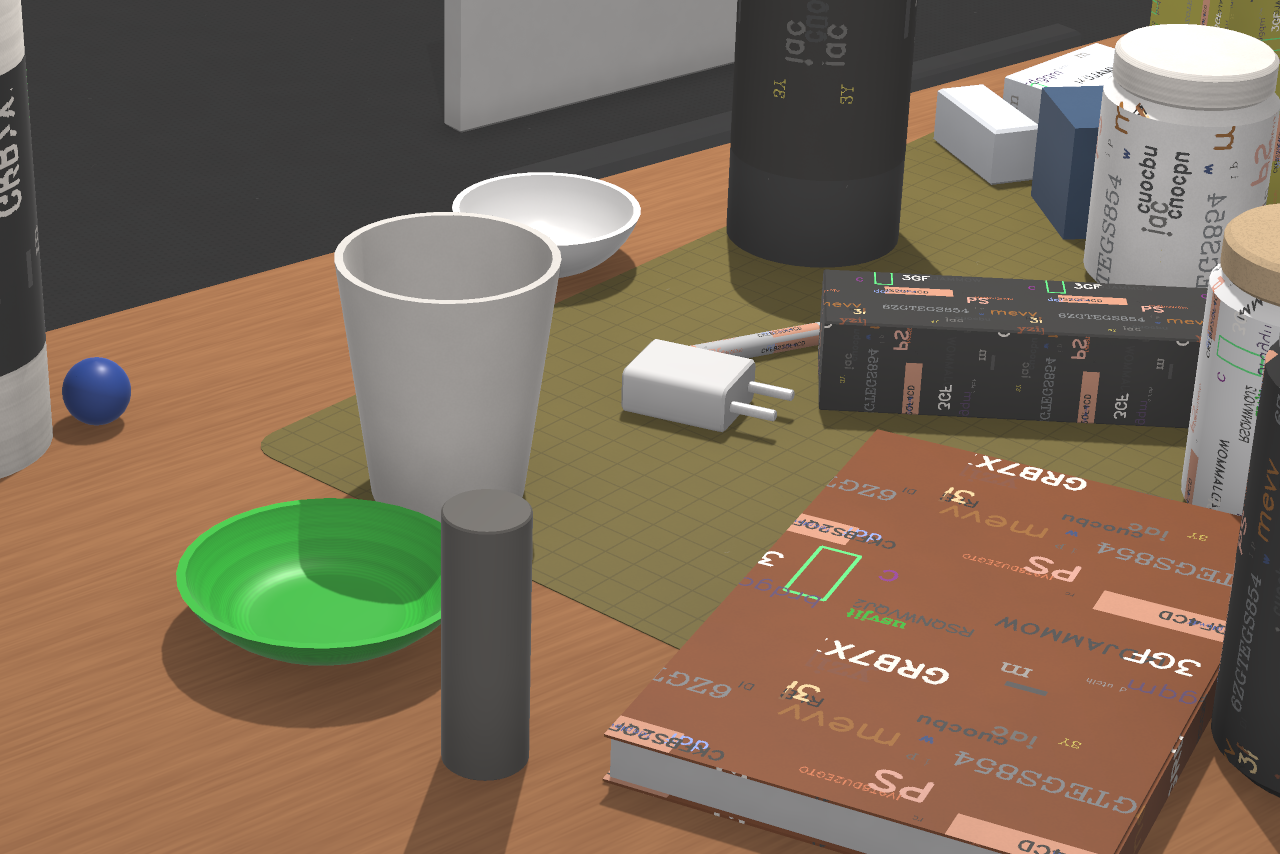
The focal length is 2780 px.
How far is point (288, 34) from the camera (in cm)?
352.1
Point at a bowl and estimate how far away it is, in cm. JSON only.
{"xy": [317, 580], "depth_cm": 93.9}
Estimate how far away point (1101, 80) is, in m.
1.33
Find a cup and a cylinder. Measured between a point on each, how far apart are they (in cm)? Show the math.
Cup: at (446, 355), depth ≈ 94.1 cm
Cylinder: at (486, 633), depth ≈ 81.9 cm
Gap in the image plane ≈ 8.7 cm
Depth gap = 94.1 - 81.9 = 12.2 cm
Distance = √(gap in the image plane² + depth gap²) = √(8.7² + 12.2²) = 15.0 cm
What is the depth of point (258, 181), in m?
3.09
